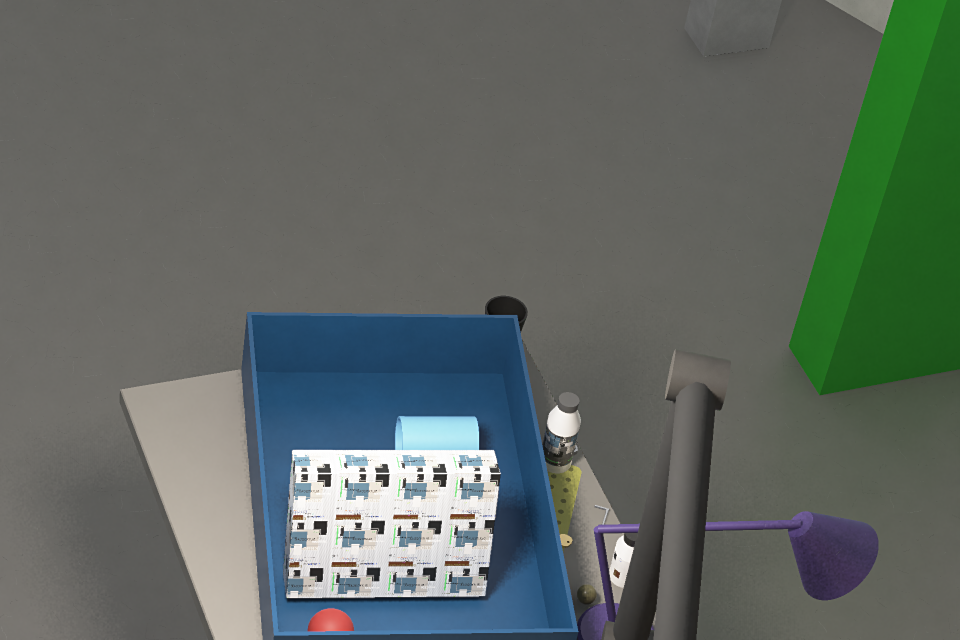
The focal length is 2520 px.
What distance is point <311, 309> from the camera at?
495 cm
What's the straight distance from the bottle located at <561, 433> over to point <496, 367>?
22 cm
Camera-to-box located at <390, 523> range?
337 cm
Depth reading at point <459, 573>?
343 cm
